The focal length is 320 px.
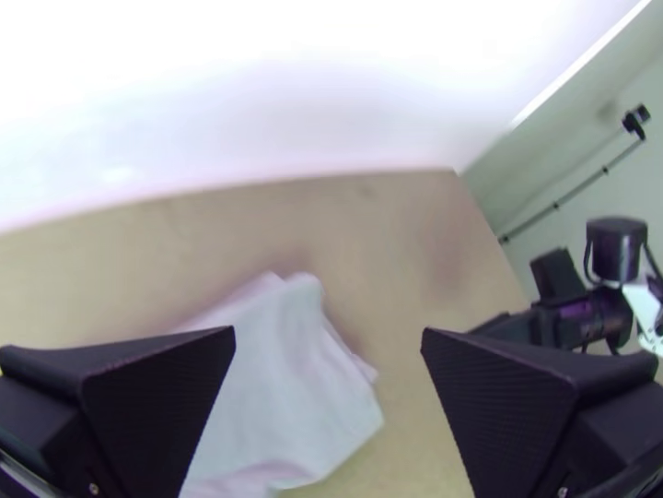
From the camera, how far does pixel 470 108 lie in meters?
0.540

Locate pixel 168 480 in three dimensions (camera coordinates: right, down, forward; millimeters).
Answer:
(-40, 57, 55)

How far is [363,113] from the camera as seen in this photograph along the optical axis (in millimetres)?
422

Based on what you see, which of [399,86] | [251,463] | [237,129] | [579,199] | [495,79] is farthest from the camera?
[579,199]

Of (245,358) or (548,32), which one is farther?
(548,32)

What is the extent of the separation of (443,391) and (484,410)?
0.024m

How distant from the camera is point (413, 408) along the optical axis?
13.91 inches

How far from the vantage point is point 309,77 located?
31.4cm

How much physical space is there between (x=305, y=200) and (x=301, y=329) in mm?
180

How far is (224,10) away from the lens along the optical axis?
0.194 metres

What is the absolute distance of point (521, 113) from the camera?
2.228 feet

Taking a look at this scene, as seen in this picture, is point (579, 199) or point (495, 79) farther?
point (579, 199)

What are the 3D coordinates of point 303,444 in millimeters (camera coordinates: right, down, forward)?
(-28, 195, 273)

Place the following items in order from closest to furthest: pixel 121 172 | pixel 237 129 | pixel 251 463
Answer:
pixel 251 463
pixel 121 172
pixel 237 129

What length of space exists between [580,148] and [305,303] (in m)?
1.493

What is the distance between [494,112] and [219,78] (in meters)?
0.607

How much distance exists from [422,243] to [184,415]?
0.476 m

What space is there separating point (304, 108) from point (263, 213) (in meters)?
0.139

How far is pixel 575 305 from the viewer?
0.728ft

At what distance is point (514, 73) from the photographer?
1.555 feet

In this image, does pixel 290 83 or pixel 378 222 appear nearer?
pixel 290 83

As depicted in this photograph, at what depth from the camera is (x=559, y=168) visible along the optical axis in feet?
3.926

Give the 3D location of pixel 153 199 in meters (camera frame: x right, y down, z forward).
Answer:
(-0.204, -0.057, 0.321)
